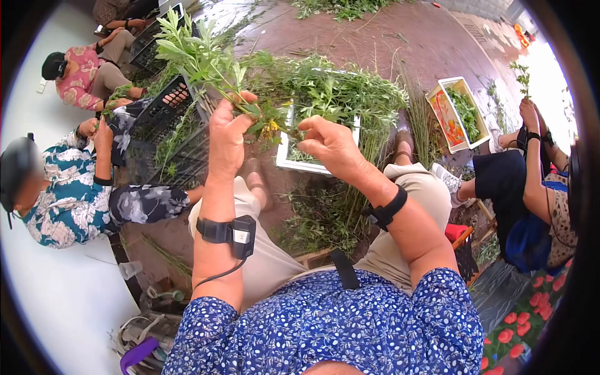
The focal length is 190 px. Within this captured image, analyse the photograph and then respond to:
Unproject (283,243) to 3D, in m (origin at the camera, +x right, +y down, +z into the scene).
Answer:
(-0.027, 0.240, 0.793)

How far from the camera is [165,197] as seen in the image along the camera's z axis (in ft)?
1.890

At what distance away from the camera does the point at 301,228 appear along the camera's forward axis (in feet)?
2.485

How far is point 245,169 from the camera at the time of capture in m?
0.784

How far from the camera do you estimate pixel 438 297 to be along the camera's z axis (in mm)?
162

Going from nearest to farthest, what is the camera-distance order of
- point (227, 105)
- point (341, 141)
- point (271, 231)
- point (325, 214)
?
point (227, 105), point (341, 141), point (325, 214), point (271, 231)

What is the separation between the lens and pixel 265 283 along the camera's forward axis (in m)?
0.359

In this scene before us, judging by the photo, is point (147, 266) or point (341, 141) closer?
point (341, 141)

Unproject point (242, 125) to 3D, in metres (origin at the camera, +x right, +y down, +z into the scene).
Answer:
(-0.065, -0.086, 0.252)

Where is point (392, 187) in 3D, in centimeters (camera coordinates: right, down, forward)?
(16.7, 0.0, 28.2)

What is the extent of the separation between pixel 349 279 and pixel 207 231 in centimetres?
26.8

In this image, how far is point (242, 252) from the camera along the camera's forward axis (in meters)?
0.289

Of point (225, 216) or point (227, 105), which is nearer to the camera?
point (227, 105)

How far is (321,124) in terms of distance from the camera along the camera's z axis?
0.287 m

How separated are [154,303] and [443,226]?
1334mm

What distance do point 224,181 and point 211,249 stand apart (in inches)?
4.57

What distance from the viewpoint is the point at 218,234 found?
0.284 metres

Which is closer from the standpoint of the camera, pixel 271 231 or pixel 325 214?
pixel 325 214

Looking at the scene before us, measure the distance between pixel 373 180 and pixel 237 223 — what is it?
0.218 metres

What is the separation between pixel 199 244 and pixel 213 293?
0.087m

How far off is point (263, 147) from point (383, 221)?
629 millimetres

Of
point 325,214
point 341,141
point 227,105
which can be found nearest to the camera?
point 227,105

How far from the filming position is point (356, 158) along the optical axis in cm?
28.4
